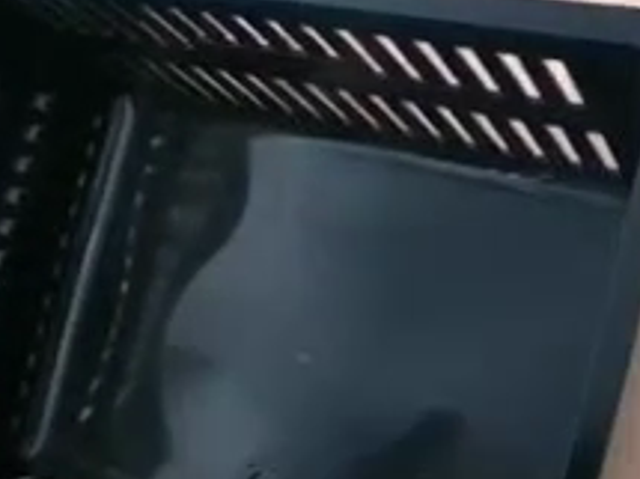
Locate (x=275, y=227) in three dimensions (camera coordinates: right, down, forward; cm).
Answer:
(-0.9, -0.2, 21.3)

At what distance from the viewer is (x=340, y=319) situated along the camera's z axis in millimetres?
199

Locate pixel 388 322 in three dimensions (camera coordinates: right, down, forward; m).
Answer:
(0.014, 0.017, 0.193)

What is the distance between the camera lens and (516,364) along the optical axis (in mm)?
176

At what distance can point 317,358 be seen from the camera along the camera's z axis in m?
0.20

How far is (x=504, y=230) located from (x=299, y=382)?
0.05 metres

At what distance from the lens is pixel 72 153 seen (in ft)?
0.76

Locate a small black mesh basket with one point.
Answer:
(218, 287)

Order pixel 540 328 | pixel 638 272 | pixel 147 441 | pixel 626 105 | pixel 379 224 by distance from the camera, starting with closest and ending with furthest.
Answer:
pixel 638 272, pixel 626 105, pixel 540 328, pixel 379 224, pixel 147 441

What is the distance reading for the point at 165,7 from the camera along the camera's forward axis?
0.17 metres

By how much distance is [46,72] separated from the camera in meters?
0.22

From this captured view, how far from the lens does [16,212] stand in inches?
8.77

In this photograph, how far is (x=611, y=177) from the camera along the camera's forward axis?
16.6 cm

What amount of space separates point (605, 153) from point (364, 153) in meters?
0.06

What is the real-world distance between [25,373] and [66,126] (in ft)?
0.18

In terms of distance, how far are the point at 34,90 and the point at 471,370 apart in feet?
0.37

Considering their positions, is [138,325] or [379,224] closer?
[379,224]

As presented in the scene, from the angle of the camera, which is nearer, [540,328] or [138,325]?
[540,328]
